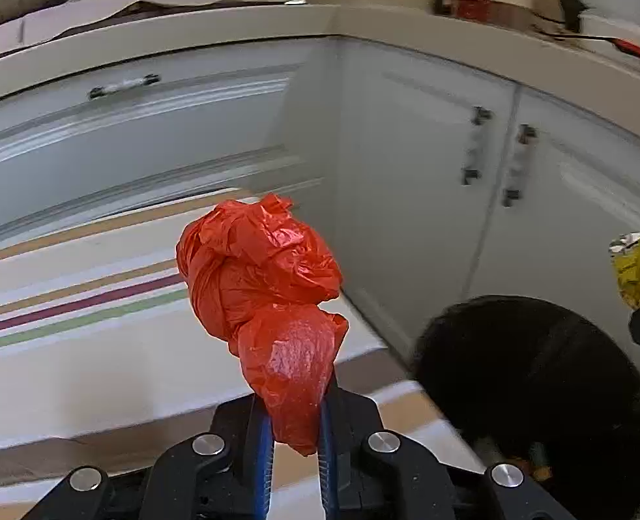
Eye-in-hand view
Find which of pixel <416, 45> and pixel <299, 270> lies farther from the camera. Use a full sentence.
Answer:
Between pixel <416, 45> and pixel <299, 270>, the greater distance from the camera belongs to pixel <416, 45>.
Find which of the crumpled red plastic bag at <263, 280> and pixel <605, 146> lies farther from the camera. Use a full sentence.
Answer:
Between the crumpled red plastic bag at <263, 280> and pixel <605, 146>, the greater distance from the camera belongs to pixel <605, 146>.
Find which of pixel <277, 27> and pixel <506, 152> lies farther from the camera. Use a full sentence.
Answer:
Between pixel <277, 27> and pixel <506, 152>, the greater distance from the camera belongs to pixel <277, 27>.
